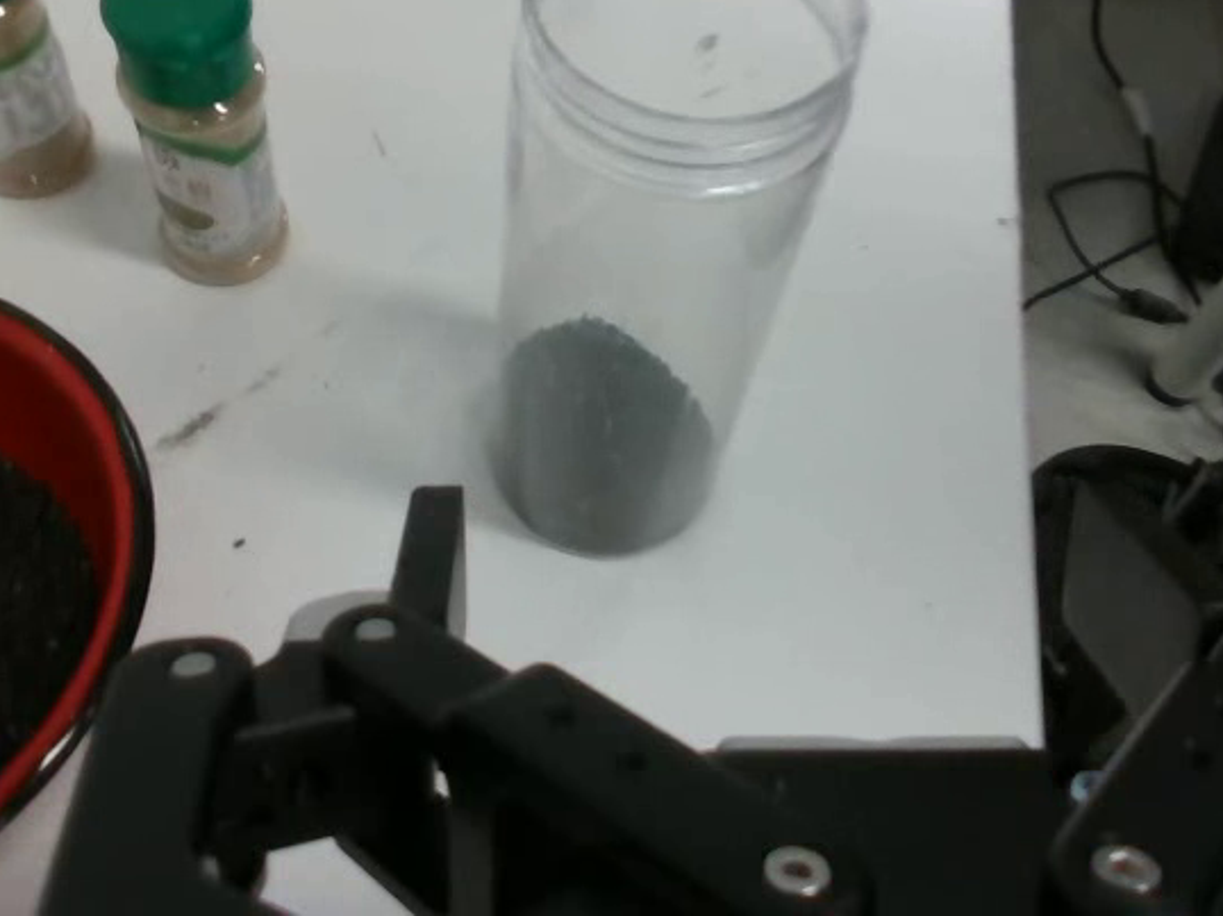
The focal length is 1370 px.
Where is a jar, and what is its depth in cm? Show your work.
Position in the image: (669, 232)
Endpoints: (508, 185), (799, 247)
Span in the image = √((799 - 508)² + (247 - 185)²) = 298 px
True span ≈ 6.2 cm
Depth = focal length × true span / span in the image = 1370 × 6.2 / 298 = 28.5 cm
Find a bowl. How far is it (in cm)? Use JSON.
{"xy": [64, 392], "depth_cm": 33.1}
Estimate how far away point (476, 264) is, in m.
0.428
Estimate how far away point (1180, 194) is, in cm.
117.3
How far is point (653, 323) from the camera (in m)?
0.286
